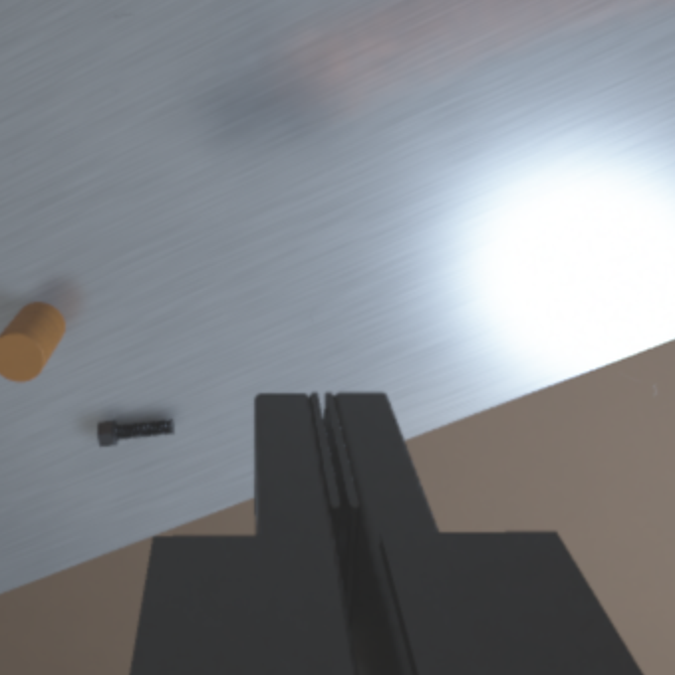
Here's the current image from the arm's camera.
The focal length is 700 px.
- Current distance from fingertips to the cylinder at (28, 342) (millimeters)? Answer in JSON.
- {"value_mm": 220}
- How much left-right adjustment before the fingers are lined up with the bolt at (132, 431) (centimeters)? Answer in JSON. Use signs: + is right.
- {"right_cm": -6.7}
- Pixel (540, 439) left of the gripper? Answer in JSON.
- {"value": false}
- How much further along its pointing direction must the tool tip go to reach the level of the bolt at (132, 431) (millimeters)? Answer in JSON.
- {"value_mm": 208}
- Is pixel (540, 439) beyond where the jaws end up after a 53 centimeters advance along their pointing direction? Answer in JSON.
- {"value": false}
